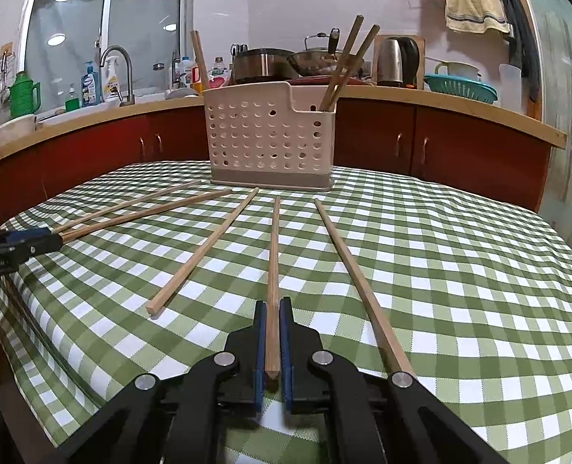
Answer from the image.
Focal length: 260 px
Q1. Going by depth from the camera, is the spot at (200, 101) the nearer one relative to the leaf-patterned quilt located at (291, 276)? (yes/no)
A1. No leaf-patterned quilt in view, so I can't say.

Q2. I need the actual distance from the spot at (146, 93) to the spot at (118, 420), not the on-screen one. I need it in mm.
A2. Approximately 1642 mm

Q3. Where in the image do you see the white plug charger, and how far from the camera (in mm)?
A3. This photo doesn't show any white plug charger.

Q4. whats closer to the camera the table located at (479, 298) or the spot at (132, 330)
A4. The spot at (132, 330)

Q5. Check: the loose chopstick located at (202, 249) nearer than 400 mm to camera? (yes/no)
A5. Yes

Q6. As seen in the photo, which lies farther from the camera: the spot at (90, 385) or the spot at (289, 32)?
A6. The spot at (289, 32)

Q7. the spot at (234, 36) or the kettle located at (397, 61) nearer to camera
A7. The kettle located at (397, 61)

